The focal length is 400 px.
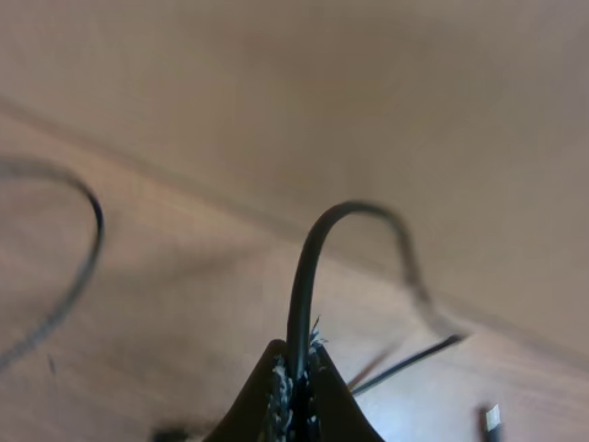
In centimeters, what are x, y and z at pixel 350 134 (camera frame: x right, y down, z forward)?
(3.1, -4.7, 21.7)

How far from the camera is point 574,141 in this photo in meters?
0.167

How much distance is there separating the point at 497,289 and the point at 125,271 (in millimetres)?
288

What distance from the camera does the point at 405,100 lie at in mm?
185

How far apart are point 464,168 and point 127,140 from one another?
0.256 meters

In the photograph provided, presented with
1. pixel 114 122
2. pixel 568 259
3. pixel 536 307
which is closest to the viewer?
pixel 568 259

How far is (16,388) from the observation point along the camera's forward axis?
0.281m

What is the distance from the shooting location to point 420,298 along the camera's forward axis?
0.341 meters

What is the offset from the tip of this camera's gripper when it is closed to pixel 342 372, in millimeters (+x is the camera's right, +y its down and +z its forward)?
(37, 86, 218)

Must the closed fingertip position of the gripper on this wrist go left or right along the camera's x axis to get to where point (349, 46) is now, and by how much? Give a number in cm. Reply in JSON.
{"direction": "right", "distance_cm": 2.3}

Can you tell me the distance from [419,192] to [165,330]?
0.709ft

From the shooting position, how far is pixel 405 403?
30.9cm

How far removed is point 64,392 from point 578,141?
0.346 meters

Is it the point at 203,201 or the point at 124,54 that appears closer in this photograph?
the point at 124,54

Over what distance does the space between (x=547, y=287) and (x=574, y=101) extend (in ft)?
0.489

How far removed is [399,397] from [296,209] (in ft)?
0.554

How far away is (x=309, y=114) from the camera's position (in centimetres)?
21.7

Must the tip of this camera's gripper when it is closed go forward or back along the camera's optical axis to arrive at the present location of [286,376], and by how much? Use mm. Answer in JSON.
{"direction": "back", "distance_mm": 17}

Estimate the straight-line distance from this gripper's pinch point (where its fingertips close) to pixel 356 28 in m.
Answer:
0.137

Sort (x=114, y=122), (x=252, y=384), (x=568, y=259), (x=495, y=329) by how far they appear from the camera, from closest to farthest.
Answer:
1. (x=252, y=384)
2. (x=568, y=259)
3. (x=114, y=122)
4. (x=495, y=329)

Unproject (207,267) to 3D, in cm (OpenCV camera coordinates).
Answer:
(-7.3, 3.9, 33.7)

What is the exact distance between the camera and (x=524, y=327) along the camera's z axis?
31.0 cm

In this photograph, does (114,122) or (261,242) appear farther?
(261,242)

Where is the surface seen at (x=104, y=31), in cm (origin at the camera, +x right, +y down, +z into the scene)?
(-10.9, -10.9, 22.9)

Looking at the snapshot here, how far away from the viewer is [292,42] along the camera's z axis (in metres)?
0.185

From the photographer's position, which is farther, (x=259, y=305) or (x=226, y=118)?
(x=259, y=305)

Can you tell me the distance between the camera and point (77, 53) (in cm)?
25.5
